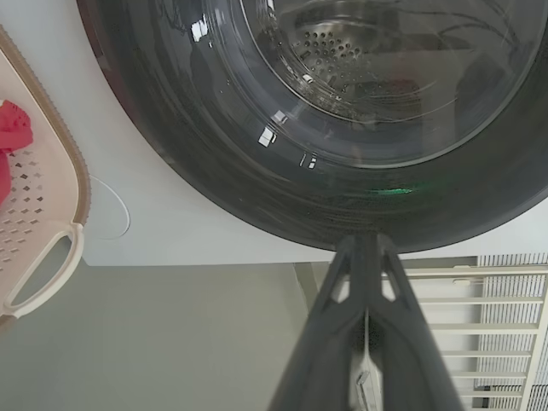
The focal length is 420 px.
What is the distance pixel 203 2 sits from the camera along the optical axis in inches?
15.33

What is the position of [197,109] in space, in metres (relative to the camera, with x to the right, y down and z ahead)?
(-0.071, -0.092, 0.413)

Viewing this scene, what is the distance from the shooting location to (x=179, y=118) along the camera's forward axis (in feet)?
1.37

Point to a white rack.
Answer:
(501, 340)

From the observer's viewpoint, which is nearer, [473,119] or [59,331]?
[473,119]

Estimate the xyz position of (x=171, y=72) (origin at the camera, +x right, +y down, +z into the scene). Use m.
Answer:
(-0.091, -0.121, 0.396)

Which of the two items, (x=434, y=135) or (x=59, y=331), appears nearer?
(x=434, y=135)

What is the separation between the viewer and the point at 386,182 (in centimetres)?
41.8

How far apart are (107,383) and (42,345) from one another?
0.16m

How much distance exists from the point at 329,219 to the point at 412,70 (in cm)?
17.9

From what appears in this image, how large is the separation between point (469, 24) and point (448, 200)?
172mm

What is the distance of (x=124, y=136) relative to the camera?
0.49m

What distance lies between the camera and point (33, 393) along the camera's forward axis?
605mm

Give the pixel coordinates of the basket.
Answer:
(58, 162)

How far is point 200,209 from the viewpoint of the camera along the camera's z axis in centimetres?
53.6

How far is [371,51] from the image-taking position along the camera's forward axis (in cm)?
39.5

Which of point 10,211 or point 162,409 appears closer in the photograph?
point 10,211

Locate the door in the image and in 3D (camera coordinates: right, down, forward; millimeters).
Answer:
(373, 52), at (98, -153, 395)

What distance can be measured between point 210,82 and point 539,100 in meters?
0.31

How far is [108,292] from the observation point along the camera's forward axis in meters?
0.75
